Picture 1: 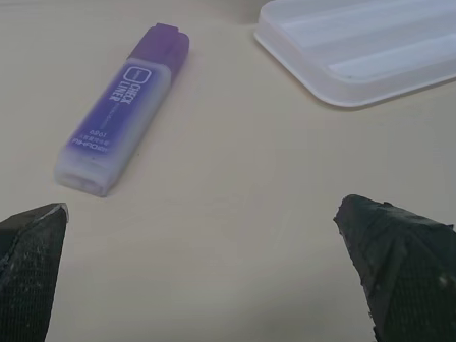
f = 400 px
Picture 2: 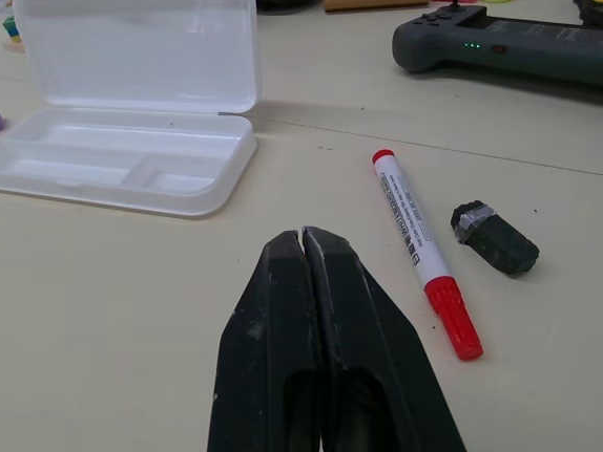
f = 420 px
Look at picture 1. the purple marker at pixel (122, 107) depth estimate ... 18 centimeters
